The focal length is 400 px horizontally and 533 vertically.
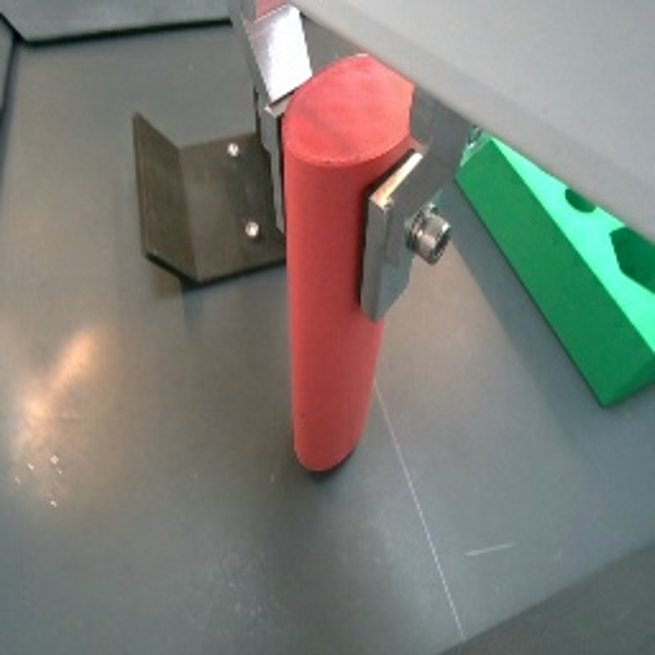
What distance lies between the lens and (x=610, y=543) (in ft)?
0.74

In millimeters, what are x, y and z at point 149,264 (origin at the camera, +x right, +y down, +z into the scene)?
(-127, -35, 296)

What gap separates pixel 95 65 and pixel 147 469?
34.6cm

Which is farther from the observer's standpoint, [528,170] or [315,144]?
[528,170]

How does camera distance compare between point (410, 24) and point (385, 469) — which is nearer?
point (410, 24)

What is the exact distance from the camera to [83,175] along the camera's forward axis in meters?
0.34

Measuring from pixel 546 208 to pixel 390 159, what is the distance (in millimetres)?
206

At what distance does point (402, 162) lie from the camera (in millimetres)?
121

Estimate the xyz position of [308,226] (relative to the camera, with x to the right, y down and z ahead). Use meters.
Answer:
(-0.004, -0.025, 0.131)

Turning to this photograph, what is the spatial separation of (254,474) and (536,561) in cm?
16.1

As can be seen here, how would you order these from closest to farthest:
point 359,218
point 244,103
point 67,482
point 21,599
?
1. point 359,218
2. point 21,599
3. point 67,482
4. point 244,103

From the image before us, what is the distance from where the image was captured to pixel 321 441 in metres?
0.21

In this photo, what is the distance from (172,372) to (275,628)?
0.13 metres

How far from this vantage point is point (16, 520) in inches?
8.40

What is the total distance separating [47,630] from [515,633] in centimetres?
22.7

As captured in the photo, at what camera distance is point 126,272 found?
0.957ft

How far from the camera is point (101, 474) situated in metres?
0.23

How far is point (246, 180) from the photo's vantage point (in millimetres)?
332

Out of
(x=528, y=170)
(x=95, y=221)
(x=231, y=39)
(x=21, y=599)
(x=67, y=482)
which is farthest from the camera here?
(x=231, y=39)

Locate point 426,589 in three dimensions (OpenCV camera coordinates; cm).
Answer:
(5.6, 10.4, 20.9)

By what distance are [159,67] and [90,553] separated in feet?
1.18

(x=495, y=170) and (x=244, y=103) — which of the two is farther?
(x=244, y=103)

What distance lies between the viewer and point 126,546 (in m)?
0.21
